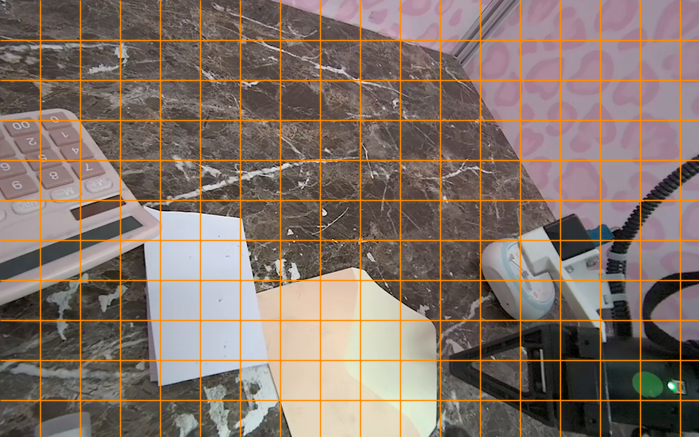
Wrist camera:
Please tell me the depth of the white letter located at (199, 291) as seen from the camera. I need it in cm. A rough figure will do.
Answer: 26 centimetres.
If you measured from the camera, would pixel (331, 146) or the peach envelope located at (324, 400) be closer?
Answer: The peach envelope located at (324, 400).
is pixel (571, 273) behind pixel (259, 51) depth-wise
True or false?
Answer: False.
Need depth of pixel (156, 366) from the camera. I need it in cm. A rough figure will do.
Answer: 21 centimetres.
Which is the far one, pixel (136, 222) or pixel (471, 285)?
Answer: Pixel (471, 285).
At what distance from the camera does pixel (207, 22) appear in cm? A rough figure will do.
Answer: 44 centimetres.
